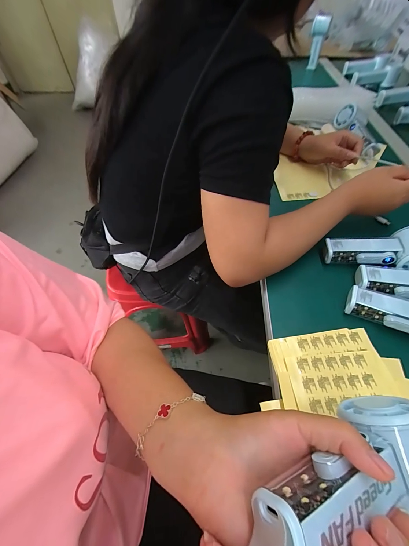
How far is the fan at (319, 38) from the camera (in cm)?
85.5
